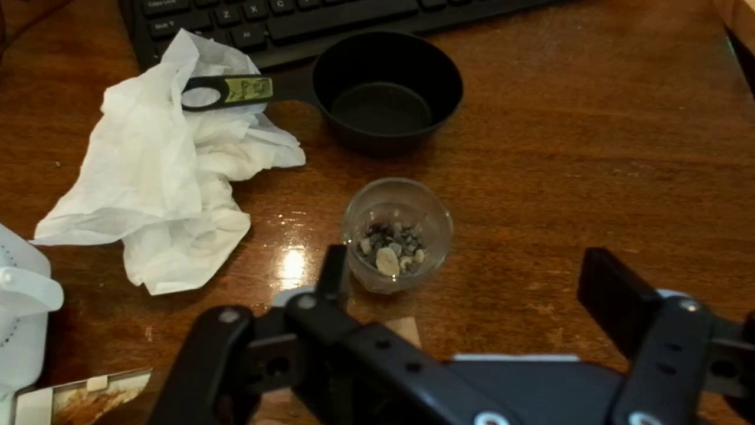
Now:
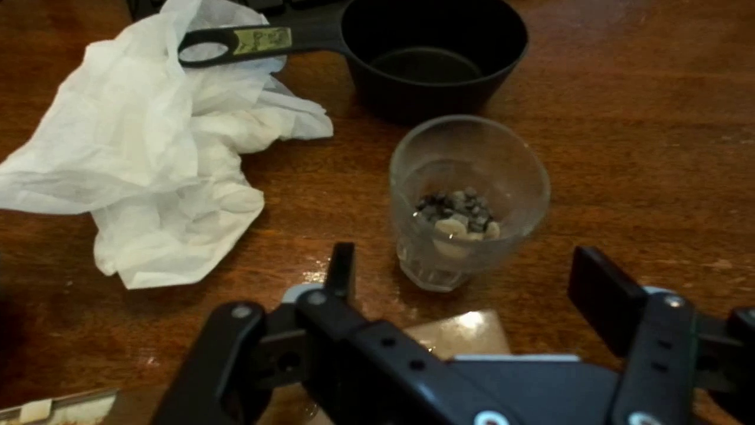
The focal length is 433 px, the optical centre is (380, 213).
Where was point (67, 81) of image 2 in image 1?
[95, 130]
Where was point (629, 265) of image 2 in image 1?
[525, 274]
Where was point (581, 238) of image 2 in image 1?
[493, 252]
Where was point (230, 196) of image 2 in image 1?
[225, 219]
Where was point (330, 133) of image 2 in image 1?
[303, 162]
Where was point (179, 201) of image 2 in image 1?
[185, 223]
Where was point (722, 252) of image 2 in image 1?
hidden
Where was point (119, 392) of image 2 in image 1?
[152, 370]
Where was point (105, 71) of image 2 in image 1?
[123, 118]
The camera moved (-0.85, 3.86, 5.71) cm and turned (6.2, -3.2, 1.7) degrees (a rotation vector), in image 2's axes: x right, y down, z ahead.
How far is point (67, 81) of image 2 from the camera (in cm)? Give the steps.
Match in image 1: (95, 130)
Lens distortion: small
Corrected for the turn = (95, 130) rotated by (-6.2, 3.2, -1.7) degrees = (130, 187)
Shift in y = 187 - 81 = 106 px
Pixels from centre = 187 - 213 = -26 px
Depth = (focal length · move down - pixels from centre · move ahead) / shift = (433 · 3.86 - (-26) · 5.71) / 106 = (1671.38 - (-148.46)) / 106 = 1819.84 / 106 = 17.2 cm
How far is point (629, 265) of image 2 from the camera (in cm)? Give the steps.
Match in image 1: (525, 274)
Lens distortion: small
Corrected for the turn = (525, 274) rotated by (-6.2, 3.2, -1.7) degrees = (558, 320)
Shift in x = 558 - 629 = -71 px
Pixels from centre = 558 - 380 = 178 px
Depth = (focal length · move right - pixels from centre · move ahead) / shift = (433 · (-0.85) - 178 · 5.71) / (-71) = (-368.05 - 1016.38) / (-71) = -1384.43 / (-71) = 19.5 cm
